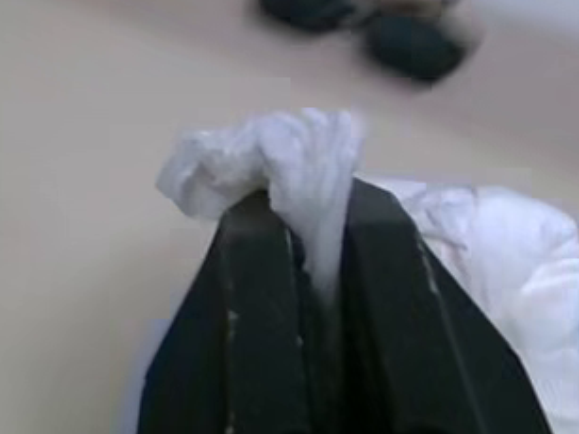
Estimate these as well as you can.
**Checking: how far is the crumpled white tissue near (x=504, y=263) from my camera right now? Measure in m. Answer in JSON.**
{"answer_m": 0.113}

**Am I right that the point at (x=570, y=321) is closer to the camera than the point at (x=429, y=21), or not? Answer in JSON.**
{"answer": true}

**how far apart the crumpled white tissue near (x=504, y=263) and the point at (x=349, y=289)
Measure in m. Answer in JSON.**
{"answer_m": 0.048}

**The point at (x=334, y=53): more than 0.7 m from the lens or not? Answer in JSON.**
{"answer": false}

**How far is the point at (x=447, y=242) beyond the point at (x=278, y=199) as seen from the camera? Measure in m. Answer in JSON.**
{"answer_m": 0.034}

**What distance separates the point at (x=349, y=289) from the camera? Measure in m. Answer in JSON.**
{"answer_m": 0.072}

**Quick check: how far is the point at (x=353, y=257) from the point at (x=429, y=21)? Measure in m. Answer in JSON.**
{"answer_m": 0.429}

